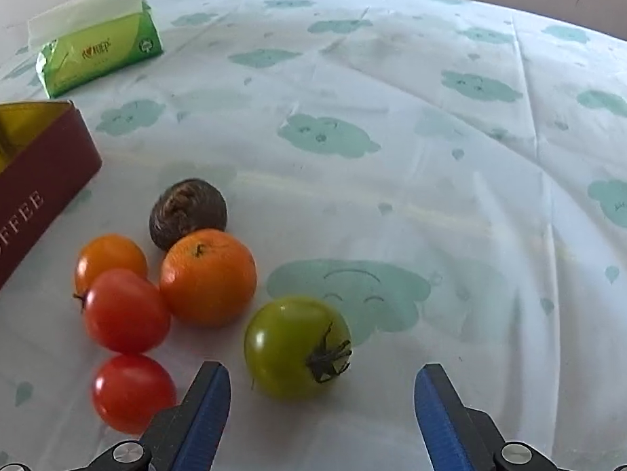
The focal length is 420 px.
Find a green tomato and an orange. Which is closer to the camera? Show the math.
Green tomato: at (297, 346), depth ≈ 13.2 cm
Orange: at (207, 272), depth ≈ 15.4 cm
Depths: 13.2 < 15.4
Closer: green tomato
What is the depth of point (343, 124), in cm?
26.2
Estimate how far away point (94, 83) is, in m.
0.359
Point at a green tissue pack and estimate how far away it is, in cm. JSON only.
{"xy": [89, 37], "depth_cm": 33.2}
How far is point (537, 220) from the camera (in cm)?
19.5
